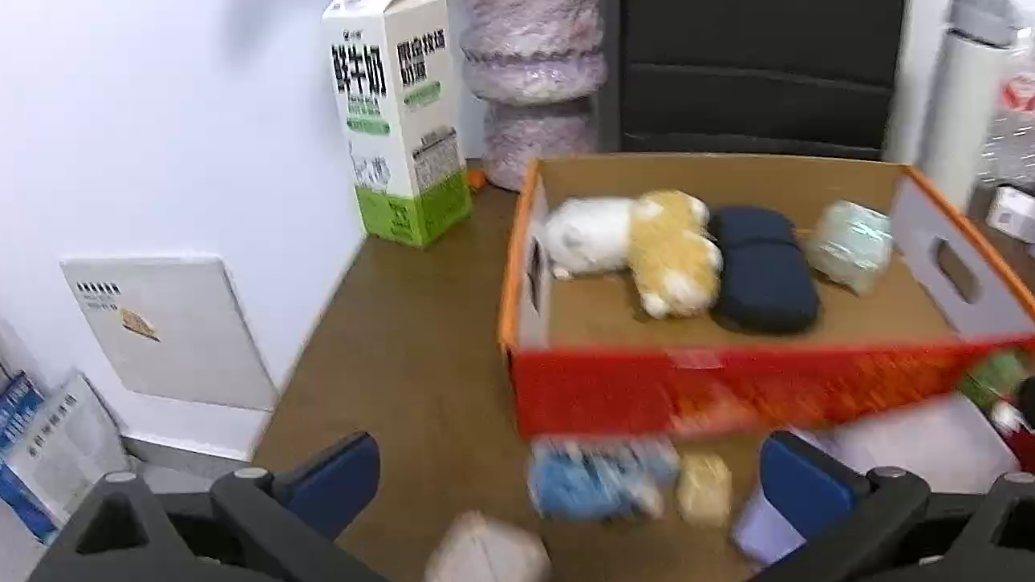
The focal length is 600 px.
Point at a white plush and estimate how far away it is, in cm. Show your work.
Position in the image: (586, 234)
Opposite edges: (586, 198), (590, 272)
Size in the image = sqrt((590 - 586)**2 + (272 - 198)**2) = 74 px
Physical size ~ 5.5 cm
Depth = focal length * physical size / size in the image = 600 * 5.5 / 74 = 44.6 cm
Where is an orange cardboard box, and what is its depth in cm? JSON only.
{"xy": [738, 386], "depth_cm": 29.3}
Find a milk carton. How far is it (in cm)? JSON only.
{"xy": [397, 106], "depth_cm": 41.7}
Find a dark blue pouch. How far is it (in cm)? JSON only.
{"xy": [762, 270], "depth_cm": 39.6}
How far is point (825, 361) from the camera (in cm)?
28.3
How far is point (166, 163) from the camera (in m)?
0.694
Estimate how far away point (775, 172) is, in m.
0.467
